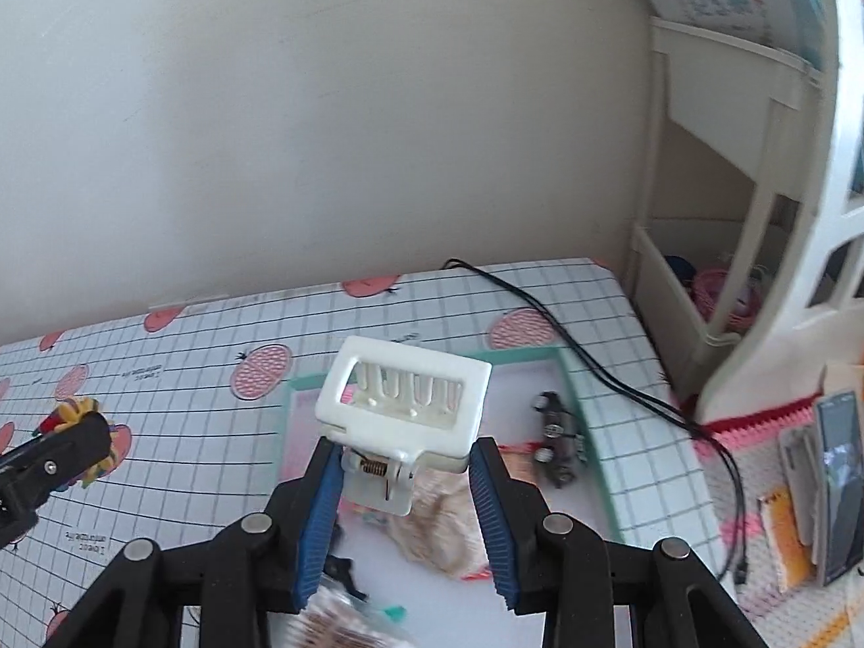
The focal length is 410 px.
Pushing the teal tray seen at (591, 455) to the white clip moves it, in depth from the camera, closer
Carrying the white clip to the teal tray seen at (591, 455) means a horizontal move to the right in the frame.
